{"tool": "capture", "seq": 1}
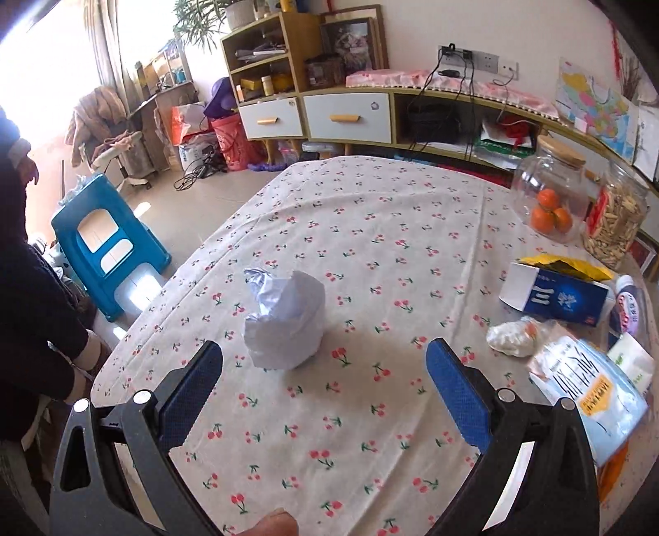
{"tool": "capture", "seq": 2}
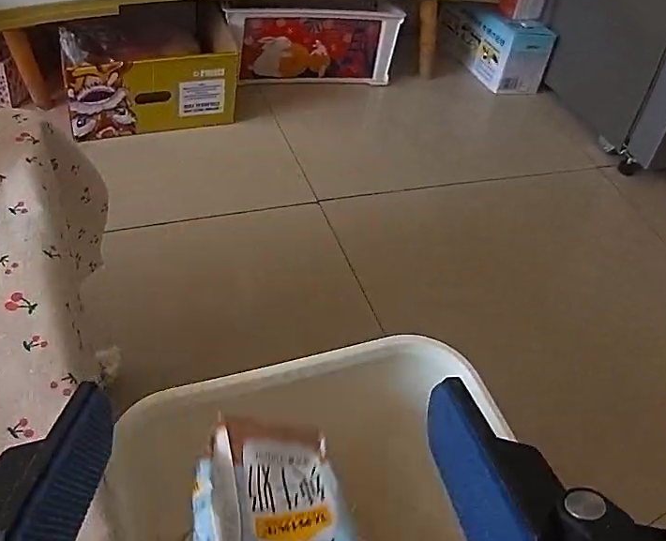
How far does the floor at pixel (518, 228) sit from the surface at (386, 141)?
~273 mm
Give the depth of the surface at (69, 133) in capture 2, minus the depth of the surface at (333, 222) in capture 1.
528 mm
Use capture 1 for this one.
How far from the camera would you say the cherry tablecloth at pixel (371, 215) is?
~335 mm
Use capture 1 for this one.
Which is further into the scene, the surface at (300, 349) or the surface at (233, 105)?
the surface at (233, 105)
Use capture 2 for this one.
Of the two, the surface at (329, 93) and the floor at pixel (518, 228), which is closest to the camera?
the floor at pixel (518, 228)
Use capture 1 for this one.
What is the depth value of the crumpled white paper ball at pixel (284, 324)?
~171 mm
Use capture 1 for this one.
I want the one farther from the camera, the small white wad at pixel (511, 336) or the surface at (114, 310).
the surface at (114, 310)
